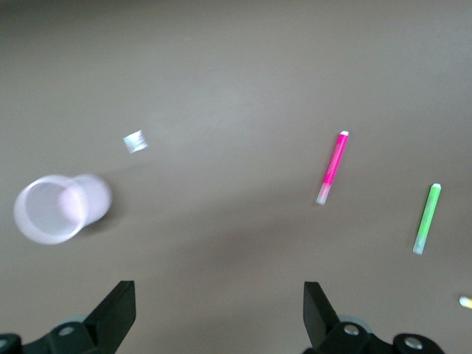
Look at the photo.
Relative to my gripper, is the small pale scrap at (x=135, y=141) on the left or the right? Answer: left
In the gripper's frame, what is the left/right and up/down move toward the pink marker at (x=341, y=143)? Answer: right 18.9 cm, then up 9.7 cm
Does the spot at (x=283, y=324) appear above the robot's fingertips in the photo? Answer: no
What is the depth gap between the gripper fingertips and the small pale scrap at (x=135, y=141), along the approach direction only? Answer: 32.5 cm
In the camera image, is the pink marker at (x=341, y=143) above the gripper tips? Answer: yes
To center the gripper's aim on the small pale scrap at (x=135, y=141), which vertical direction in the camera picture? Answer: up
